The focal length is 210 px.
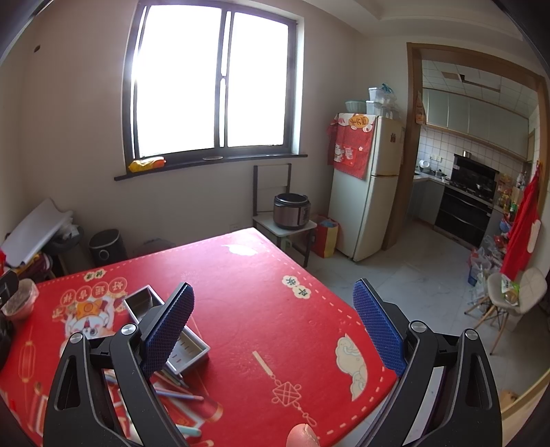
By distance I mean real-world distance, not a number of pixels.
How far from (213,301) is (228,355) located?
177 mm

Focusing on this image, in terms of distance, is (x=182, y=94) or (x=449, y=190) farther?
(x=449, y=190)

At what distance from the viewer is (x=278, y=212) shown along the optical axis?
1543mm

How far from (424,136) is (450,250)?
2065mm

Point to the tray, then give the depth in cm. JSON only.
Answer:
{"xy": [186, 347], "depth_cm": 40.1}

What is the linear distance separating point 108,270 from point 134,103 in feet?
3.643

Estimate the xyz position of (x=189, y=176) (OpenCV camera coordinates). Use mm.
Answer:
(-561, -357, 1366)

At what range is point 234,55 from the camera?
1234mm

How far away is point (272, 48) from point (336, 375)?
2.130m

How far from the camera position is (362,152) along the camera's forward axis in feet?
5.184

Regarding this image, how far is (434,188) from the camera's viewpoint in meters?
2.550

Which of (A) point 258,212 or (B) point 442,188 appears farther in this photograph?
(B) point 442,188

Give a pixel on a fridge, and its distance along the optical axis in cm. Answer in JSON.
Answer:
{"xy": [364, 186], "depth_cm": 165.9}

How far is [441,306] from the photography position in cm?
133.6

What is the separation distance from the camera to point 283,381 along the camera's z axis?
0.348 meters

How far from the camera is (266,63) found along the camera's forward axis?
1.411 m

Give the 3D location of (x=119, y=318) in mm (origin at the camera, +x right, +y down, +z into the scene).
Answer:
(-417, 247, 434)

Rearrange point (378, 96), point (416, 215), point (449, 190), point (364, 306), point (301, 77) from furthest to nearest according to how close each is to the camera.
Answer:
1. point (416, 215)
2. point (449, 190)
3. point (301, 77)
4. point (378, 96)
5. point (364, 306)

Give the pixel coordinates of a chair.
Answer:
(497,291)

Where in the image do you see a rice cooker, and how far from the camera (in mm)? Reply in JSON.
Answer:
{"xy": [292, 211], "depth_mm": 1497}

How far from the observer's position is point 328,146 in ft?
6.376
